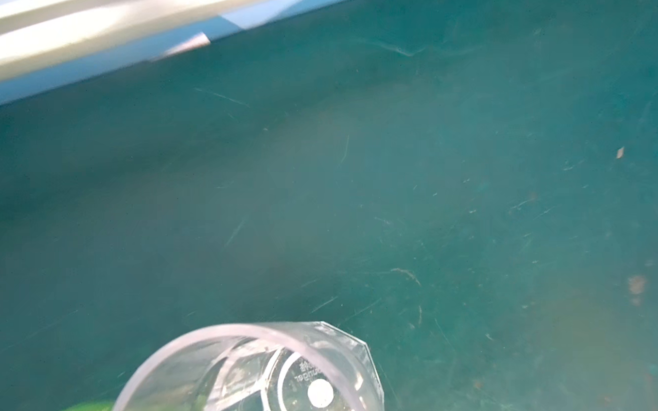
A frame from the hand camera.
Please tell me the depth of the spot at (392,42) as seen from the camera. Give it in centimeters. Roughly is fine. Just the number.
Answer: 29
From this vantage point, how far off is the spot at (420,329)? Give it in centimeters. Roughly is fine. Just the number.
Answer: 22
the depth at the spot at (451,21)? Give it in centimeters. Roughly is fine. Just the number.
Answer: 30
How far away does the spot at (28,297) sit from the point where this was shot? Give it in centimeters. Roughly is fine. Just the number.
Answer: 23
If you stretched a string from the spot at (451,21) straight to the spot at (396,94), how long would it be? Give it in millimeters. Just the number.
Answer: 83
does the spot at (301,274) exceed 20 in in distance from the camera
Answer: no
